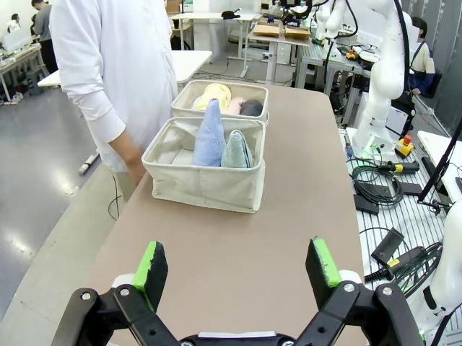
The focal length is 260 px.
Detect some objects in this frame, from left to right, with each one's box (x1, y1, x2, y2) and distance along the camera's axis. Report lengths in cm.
- beige fabric storage bin: [142, 117, 266, 213]; 74.7 cm
- beige fabric storage bin: [172, 80, 269, 125]; 83.2 cm
- blue folded cloth: [192, 99, 226, 167]; 63.9 cm
- yellow cloth: [196, 83, 231, 113]; 85.4 cm
- light green folded cloth: [221, 130, 253, 168]; 53.7 cm
- pink cloth: [225, 97, 245, 115]; 87.2 cm
- dark gray cloth: [240, 99, 263, 117]; 85.7 cm
- brown cardboard box: [254, 22, 280, 37]; 219.1 cm
- brown cardboard box: [284, 26, 311, 40]; 219.7 cm
- black power adapter: [371, 228, 404, 265]; 68.8 cm

